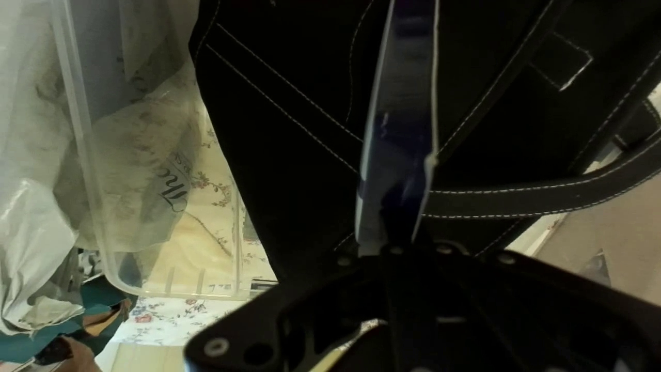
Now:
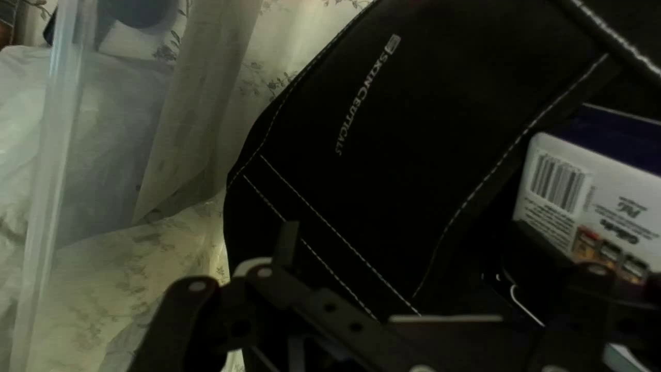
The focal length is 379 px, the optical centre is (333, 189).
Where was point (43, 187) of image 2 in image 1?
[64, 47]
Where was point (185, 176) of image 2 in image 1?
[153, 43]
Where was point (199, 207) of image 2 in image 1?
[175, 79]
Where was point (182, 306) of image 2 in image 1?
on the gripper
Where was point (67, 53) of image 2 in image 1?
out of view
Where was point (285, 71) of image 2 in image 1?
out of view
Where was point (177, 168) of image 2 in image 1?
[144, 34]
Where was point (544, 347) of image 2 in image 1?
on the gripper
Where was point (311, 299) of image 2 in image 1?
on the gripper
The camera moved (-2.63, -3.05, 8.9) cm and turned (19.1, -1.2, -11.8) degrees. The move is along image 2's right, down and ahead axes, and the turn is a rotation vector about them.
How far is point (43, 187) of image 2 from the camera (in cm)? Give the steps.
Match in image 1: (64, 47)
Lens distortion: small
Corrected for the turn = (64, 47) rotated by (-19.1, 1.2, 11.8) degrees = (116, 134)
Disparity in x = 116 - 43 = 73 px
Pixels from centre = 116 - 333 = -217 px
Depth = (focal length × move right - pixels from centre × move ahead) / disparity = (379 × (-2.63) - (-217) × 8.9) / 73 = (-996.77 - (-1931.3)) / 73 = 934.53 / 73 = 12.8 cm
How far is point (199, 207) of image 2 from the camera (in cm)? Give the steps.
Match in image 1: (175, 79)
Lens distortion: small
Corrected for the turn = (175, 79) rotated by (-19.1, 1.2, 11.8) degrees = (204, 181)
Disparity in y = 181 - 207 = -26 px
Pixels from centre = 181 - 189 = -8 px
Depth = (focal length × move down - pixels from centre × move ahead) / disparity = (379 × (-3.05) - (-8) × 8.9) / (-26) = (-1155.95 - (-71.2)) / (-26) = -1084.75 / (-26) = 41.7 cm
